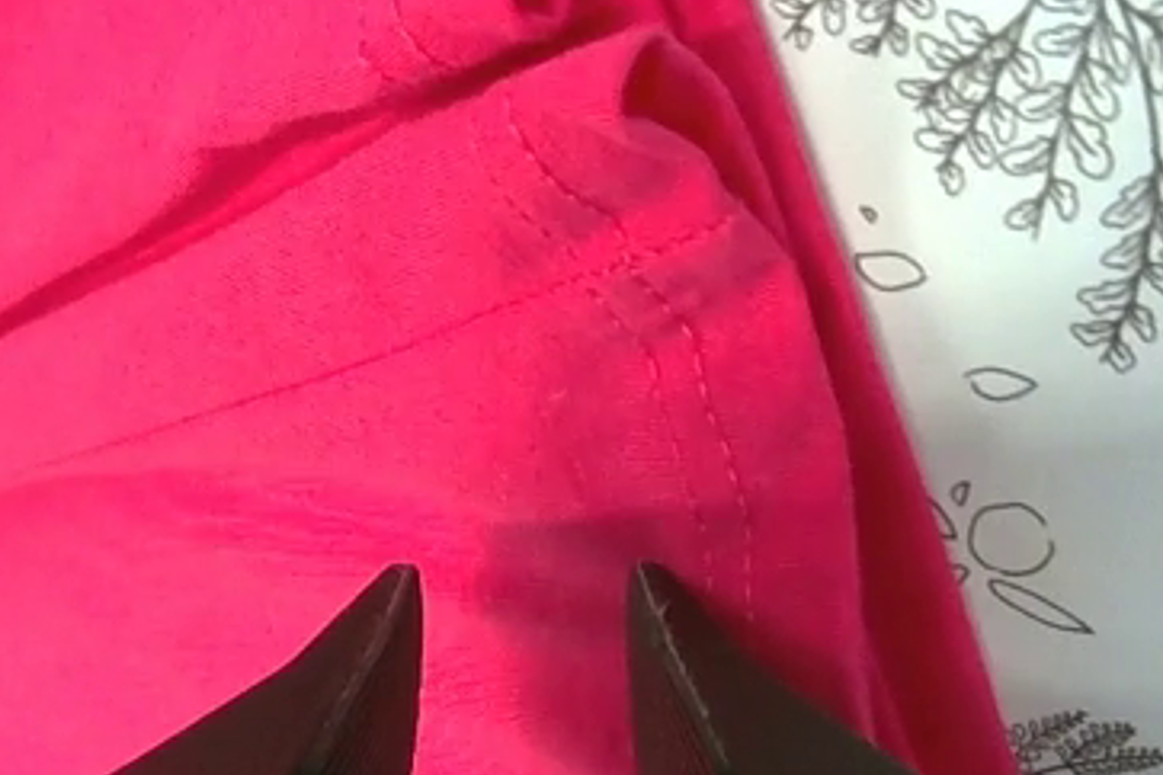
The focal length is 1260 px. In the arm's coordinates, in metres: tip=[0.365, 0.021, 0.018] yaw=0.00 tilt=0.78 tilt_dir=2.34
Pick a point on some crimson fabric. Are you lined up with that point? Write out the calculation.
Crimson fabric: pixel (155, 142)
Where the gripper would land if lowered straight down: (559, 569)
Gap right in the image ~ -0.064 m
Gap up in the image ~ 0.048 m
Image right, in the arm's axes = (cos(yaw), sin(yaw)) = (cos(0.00), sin(0.00)) = (1.000, 0.000)
Image up, in the arm's axes = (-sin(yaw), cos(yaw)) = (0.000, 1.000)
Move = gap right * image right + gap up * image up = -0.064 * (1.000, 0.000) + 0.048 * (0.000, 1.000) = (-0.064, 0.048) m
Goal = tip + move = (0.365, 0.021) + (-0.064, 0.048) = (0.301, 0.069) m
Distance to move = sqrt((-0.064)**2 + 0.048**2) = 0.080 m
Lined up (within 0.02 m)? 0.080 >= 0.02, so no
